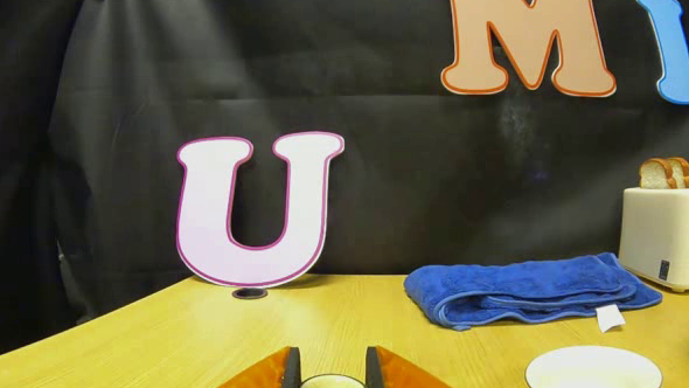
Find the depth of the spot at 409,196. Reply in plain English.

The z-distance from the camera to the spot at 409,196 is 25.7 inches.

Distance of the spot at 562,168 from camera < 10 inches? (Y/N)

N

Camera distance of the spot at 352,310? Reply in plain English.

The spot at 352,310 lies at roughly 19.2 inches from the camera.

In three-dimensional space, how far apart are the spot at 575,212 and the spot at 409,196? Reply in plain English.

The distance from the spot at 575,212 to the spot at 409,196 is 13.0 inches.

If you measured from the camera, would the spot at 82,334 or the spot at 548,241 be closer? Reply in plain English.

Between the spot at 548,241 and the spot at 82,334, the nearer to the camera turns out to be the spot at 82,334.

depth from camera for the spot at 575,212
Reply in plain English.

The scene depth at the spot at 575,212 is 24.4 inches.

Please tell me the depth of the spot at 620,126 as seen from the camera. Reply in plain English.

The spot at 620,126 is at a depth of 22.7 inches.

